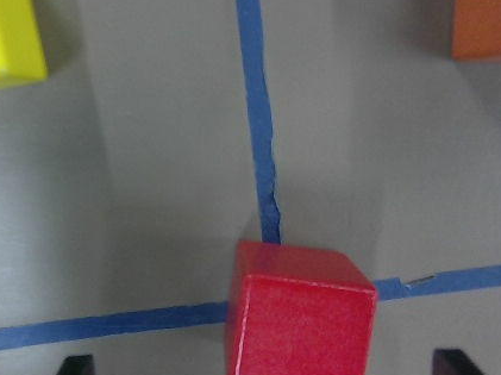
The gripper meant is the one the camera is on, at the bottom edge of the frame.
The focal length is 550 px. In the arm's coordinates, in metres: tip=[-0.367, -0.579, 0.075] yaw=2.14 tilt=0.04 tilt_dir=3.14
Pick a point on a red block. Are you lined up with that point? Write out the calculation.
Red block: at (301, 301)
Going straight down, the gripper lands at: (249, 319)
Offset right in the picture ≈ 0.020 m
Offset up in the picture ≈ 0.006 m
Picture right, in the arm's axes = (cos(yaw), sin(yaw)) = (cos(2.14), sin(2.14)) = (-0.539, 0.842)
Picture up, in the arm's axes = (-sin(yaw), cos(yaw)) = (-0.842, -0.539)
Move = offset right × picture right + offset up × picture up = 0.020 × (-0.539, 0.842) + 0.006 × (-0.842, -0.539) = (-0.016, 0.014) m
Goal = tip + move = (-0.367, -0.579) + (-0.016, 0.014) = (-0.383, -0.565) m
Distance to move = √((-0.016)² + 0.014²) = 0.021 m
Lined up (within 0.02 m)? 0.021 ≥ 0.02, so no
